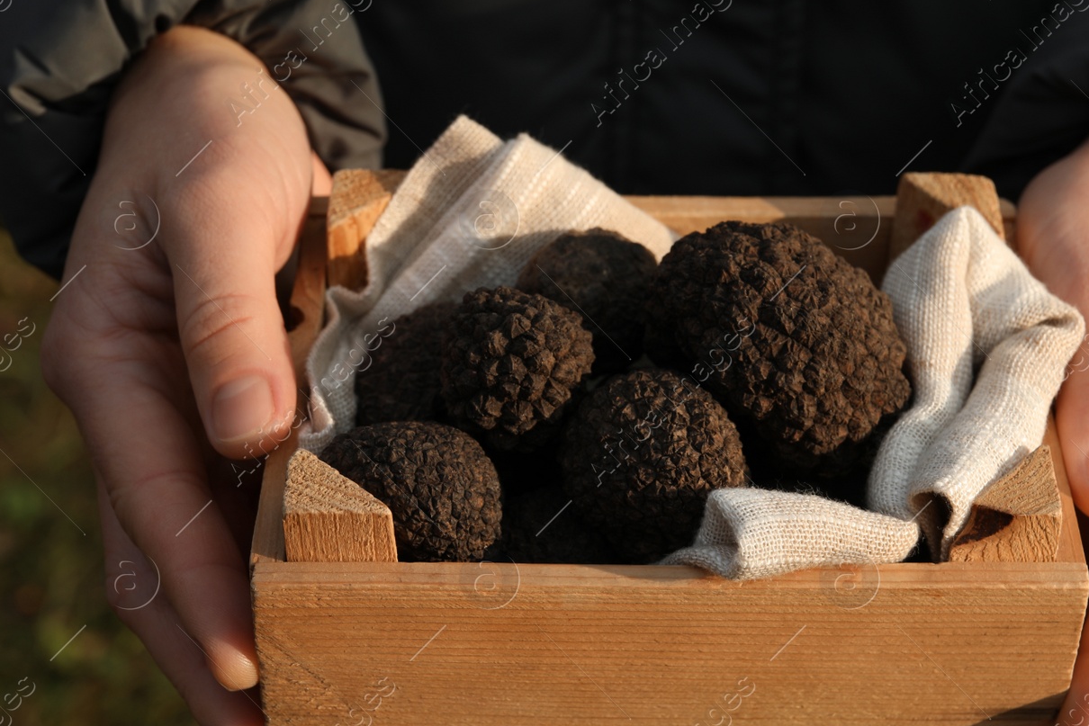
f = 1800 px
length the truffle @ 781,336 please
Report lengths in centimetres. 6.7 centimeters.
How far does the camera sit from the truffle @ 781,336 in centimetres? 44.3 centimeters.
